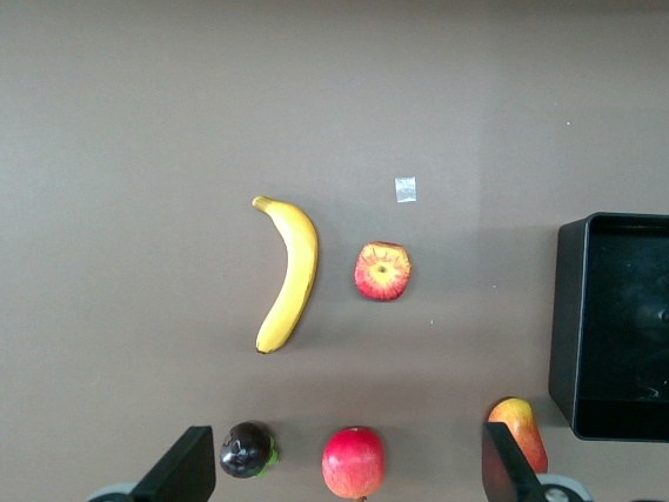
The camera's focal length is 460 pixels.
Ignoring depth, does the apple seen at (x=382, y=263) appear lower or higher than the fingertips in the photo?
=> Higher
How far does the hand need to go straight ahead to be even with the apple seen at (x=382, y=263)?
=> 351 millimeters
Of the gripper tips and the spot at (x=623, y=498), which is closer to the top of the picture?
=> The gripper tips
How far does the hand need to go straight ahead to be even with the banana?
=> 382 millimeters
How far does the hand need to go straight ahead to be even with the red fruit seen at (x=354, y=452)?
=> 343 millimeters
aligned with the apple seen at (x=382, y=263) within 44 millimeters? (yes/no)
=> Yes
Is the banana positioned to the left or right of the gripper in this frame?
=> Left
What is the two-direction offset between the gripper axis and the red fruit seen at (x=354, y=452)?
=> 19 millimeters to the left; 186 millimeters down
